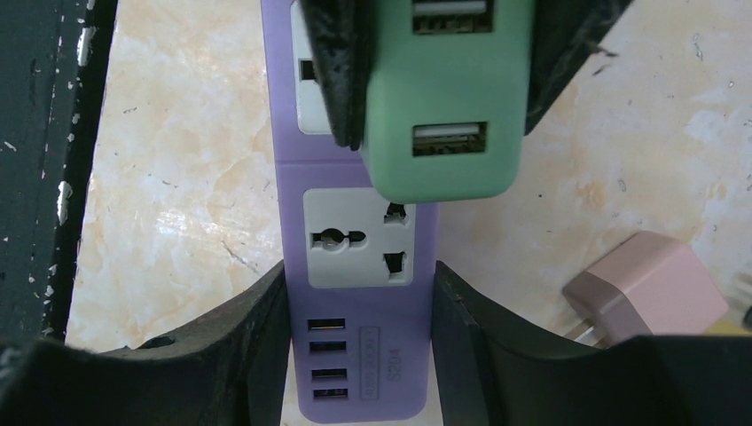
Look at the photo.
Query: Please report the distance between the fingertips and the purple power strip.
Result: 1.0 inches
